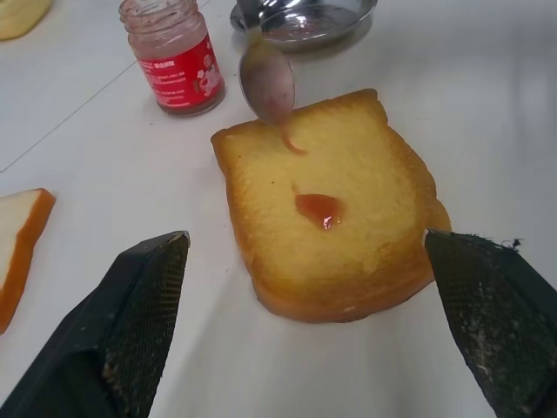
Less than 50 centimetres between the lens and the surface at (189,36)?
yes
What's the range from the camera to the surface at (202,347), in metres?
approx. 0.162 metres
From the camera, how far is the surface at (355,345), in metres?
approx. 0.152 metres
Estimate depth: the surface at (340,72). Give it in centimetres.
approx. 28.6 centimetres
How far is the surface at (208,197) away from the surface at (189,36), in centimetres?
approx. 11.4 centimetres
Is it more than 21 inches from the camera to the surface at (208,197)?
no
